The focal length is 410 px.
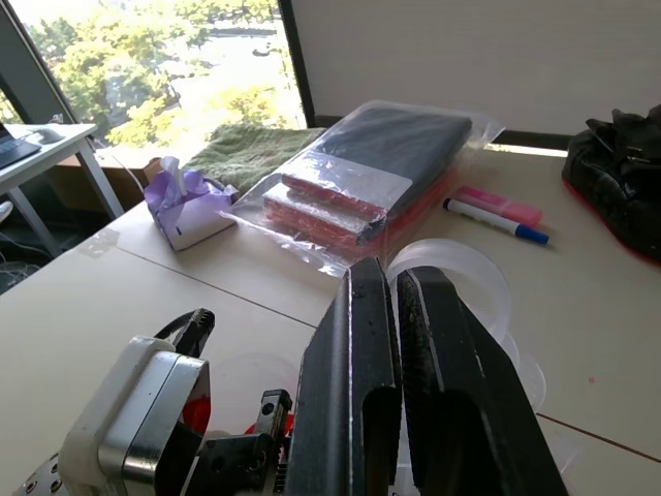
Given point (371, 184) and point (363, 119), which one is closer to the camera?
point (371, 184)

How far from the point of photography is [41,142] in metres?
1.145

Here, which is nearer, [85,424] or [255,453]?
[85,424]

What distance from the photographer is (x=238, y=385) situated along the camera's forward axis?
0.348m

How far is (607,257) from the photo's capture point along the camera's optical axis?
379 millimetres

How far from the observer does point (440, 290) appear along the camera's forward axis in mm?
77

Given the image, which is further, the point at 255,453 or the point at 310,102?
the point at 310,102

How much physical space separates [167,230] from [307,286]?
0.201m

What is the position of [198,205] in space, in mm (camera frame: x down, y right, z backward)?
(-55, -154, -512)

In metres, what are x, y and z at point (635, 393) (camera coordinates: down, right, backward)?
(0.099, 0.215, -0.280)

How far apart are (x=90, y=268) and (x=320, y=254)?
1.055 ft

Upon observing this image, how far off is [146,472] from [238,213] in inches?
17.20

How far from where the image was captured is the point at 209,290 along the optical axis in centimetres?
45.5

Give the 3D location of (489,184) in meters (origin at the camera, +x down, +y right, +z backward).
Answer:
(-0.079, 0.202, -0.500)

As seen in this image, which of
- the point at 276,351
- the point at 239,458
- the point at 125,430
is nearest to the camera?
the point at 125,430

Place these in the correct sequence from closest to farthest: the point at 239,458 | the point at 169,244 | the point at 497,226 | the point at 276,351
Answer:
the point at 239,458 < the point at 276,351 < the point at 497,226 < the point at 169,244

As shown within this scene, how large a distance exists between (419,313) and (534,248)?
38.3 cm

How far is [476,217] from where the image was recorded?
1.483 ft

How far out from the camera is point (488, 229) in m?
0.439

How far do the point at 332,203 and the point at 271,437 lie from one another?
0.304m

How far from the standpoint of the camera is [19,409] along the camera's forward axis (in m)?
0.375

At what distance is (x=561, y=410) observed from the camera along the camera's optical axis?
282 millimetres
